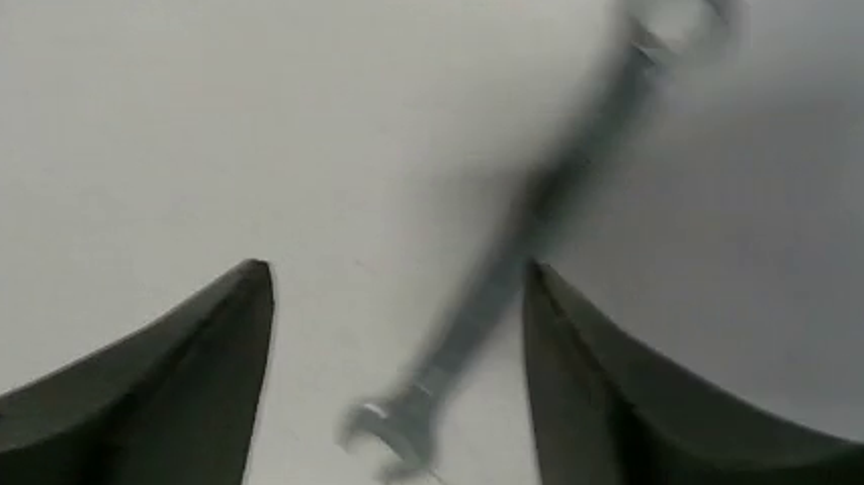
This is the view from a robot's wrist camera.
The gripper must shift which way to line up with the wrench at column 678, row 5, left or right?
right
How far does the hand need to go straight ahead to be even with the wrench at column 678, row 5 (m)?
0.064 meters
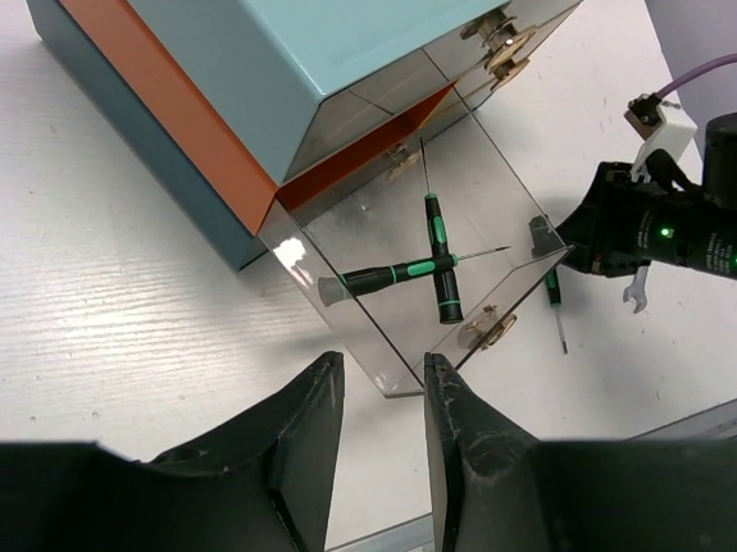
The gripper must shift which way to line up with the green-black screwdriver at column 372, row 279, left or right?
left
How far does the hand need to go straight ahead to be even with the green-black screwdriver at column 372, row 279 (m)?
0.140 meters
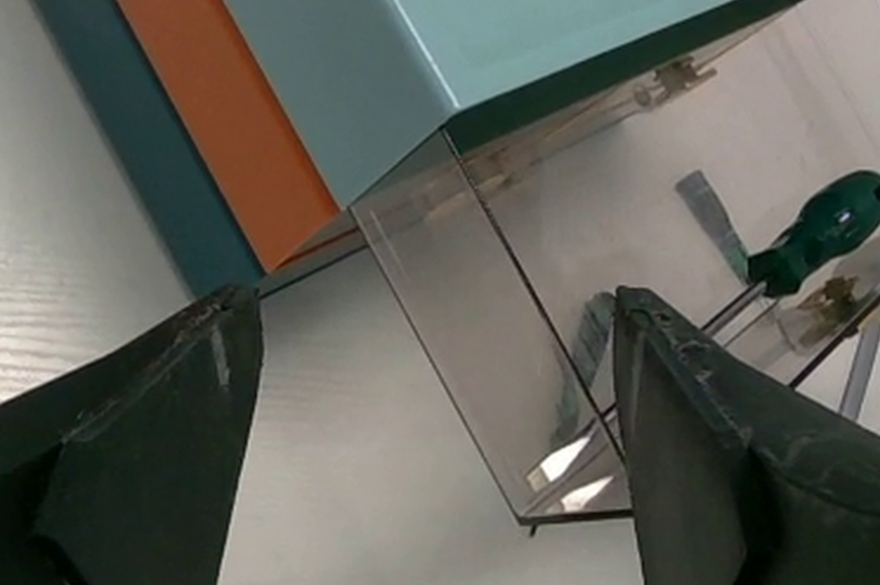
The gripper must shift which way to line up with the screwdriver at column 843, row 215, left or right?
right
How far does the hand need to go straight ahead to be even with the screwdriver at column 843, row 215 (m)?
0.180 meters
